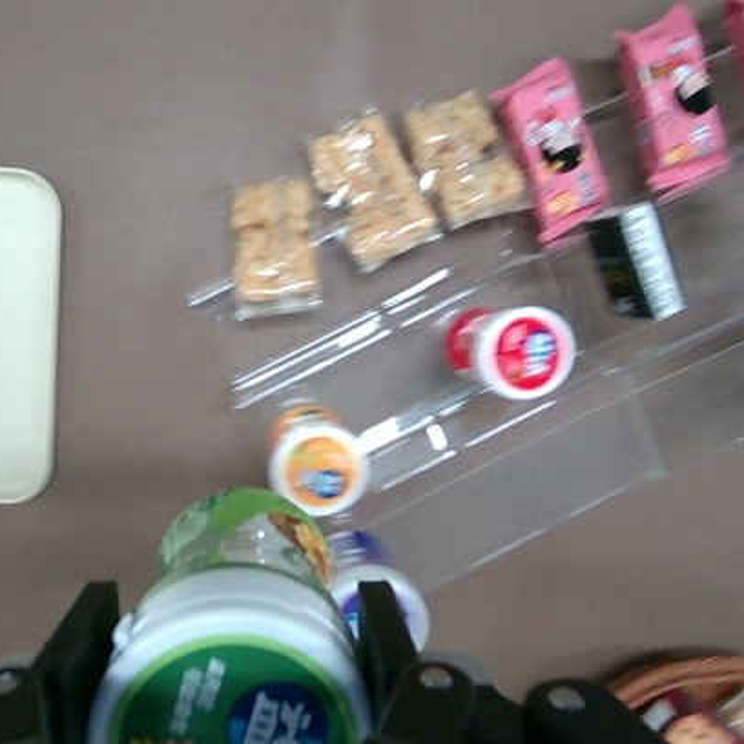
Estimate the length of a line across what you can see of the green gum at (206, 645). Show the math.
Physical span: about 4.4 cm
Edge pixels: (115, 645), (354, 645)
Span in pixels = 354 - 115 = 239 px
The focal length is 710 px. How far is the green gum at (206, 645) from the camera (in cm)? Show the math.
Distance from the camera = focal length * physical span / span in pixels = 710 * 4.4 / 239 = 13.1 cm
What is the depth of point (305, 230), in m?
0.531
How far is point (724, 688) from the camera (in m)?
0.605
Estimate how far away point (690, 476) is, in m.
0.613
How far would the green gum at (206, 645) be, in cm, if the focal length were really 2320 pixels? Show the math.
Distance from the camera = focal length * physical span / span in pixels = 2320 * 4.4 / 239 = 42.7 cm
